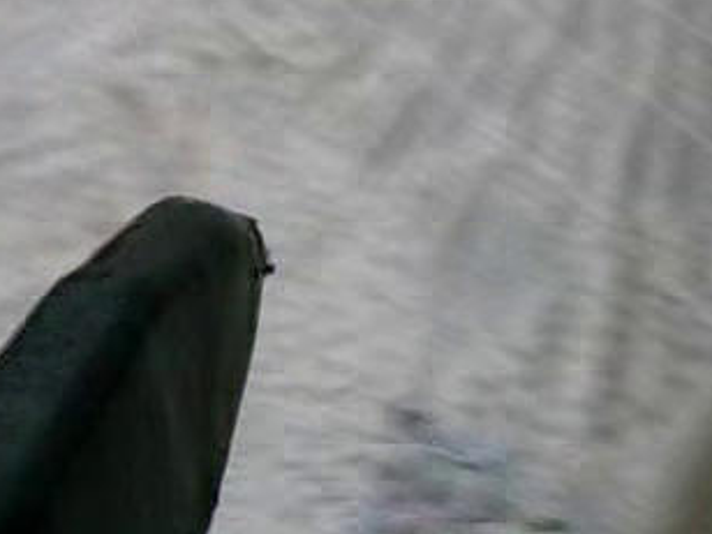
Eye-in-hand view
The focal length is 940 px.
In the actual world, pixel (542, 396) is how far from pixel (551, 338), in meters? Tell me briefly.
Pixel (542, 396) and pixel (551, 338) sit about 0.034 m from each other.
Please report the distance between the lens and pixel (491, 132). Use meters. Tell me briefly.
From where the picture was taken, pixel (491, 132) is about 0.544 m away.
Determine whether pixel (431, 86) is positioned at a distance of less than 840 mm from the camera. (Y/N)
Y
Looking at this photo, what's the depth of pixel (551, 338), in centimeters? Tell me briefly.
Looking through the camera, pixel (551, 338) is about 41.2 cm away.
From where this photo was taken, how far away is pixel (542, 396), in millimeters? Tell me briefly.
In this image, the depth of pixel (542, 396) is roughly 386 mm.
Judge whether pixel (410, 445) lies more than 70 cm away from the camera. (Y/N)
N
